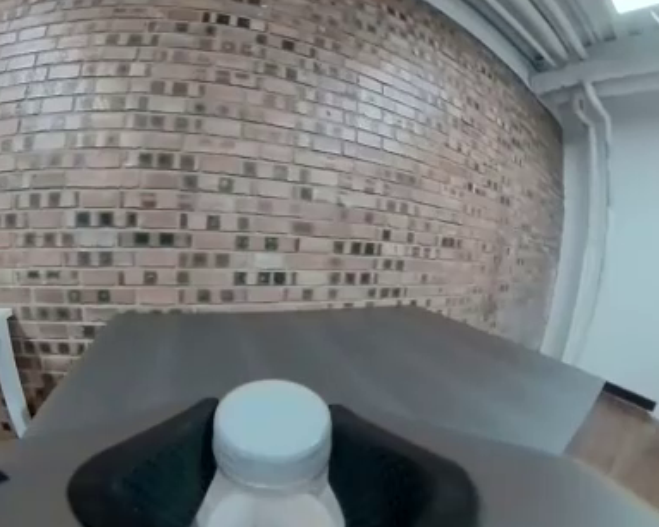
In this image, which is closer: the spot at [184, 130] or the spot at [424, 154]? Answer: the spot at [184, 130]
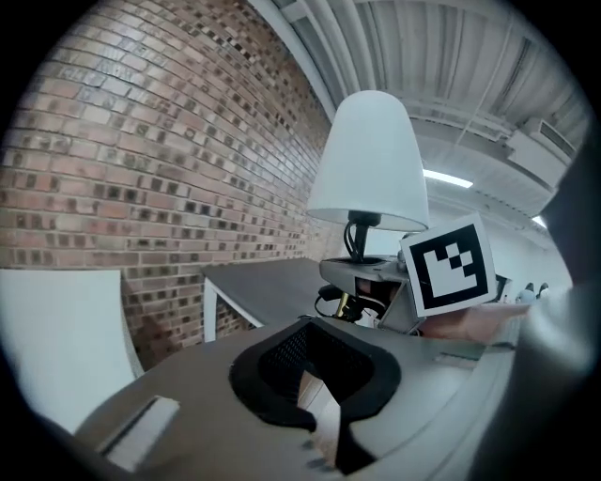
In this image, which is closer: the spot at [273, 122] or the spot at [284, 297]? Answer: the spot at [284, 297]
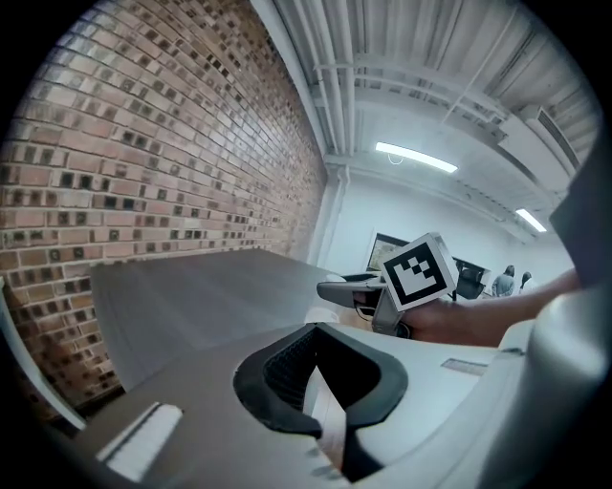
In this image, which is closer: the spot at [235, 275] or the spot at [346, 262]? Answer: the spot at [235, 275]
